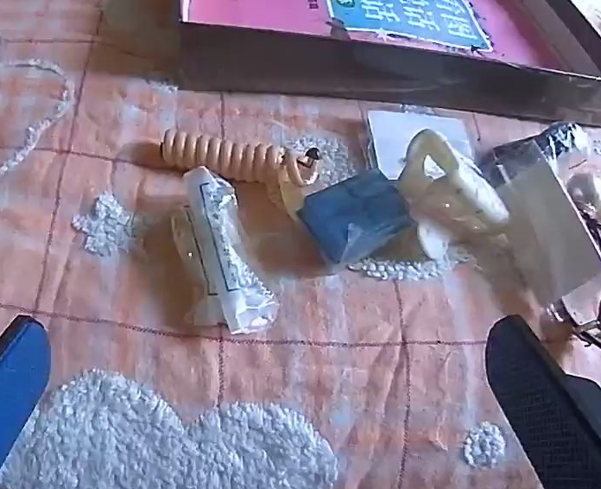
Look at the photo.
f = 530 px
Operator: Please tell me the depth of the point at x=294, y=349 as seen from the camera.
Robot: 21.2cm, roughly.
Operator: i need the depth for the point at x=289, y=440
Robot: Its depth is about 19.8cm.
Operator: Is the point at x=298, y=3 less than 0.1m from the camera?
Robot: no
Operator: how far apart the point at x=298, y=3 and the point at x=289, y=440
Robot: My estimate is 27.3cm.
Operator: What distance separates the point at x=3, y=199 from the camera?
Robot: 21.6cm from the camera.
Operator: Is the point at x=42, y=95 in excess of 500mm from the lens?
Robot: no
